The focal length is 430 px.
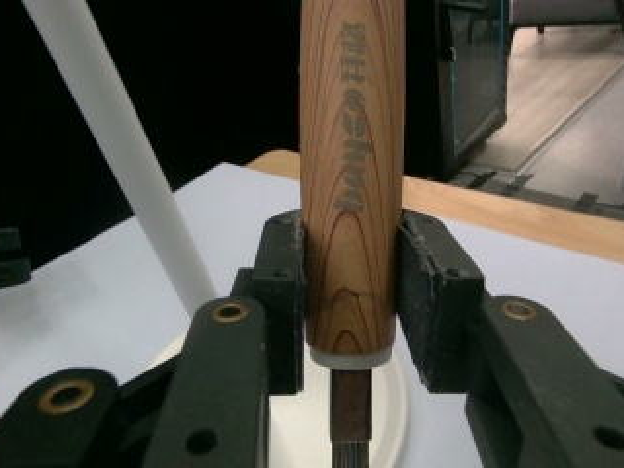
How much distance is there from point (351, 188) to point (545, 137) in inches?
87.52

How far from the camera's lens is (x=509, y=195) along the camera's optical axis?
1653 mm

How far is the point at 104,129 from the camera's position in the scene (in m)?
0.179

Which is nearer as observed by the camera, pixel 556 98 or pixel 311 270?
pixel 311 270

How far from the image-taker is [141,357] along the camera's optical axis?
36.9 centimetres

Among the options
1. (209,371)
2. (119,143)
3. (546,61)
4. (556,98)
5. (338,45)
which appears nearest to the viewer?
(209,371)

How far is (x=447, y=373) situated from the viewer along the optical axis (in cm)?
7.8

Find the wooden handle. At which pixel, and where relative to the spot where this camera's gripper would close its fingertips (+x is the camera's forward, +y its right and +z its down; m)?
(351,184), offset (-0.022, -0.004, -0.017)

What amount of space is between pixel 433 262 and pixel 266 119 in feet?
4.897

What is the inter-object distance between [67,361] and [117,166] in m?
0.282

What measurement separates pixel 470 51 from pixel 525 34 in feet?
7.806

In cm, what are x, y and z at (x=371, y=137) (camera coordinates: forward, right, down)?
(9.0, 1.3, -2.1)

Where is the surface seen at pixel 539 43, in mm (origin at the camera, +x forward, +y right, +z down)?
(3159, 1735, -1452)

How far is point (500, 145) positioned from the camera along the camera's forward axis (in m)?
2.011

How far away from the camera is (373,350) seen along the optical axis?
0.306 feet

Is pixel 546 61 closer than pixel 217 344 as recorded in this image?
No

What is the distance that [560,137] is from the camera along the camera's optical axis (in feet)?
6.352

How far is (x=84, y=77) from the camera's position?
0.168 meters
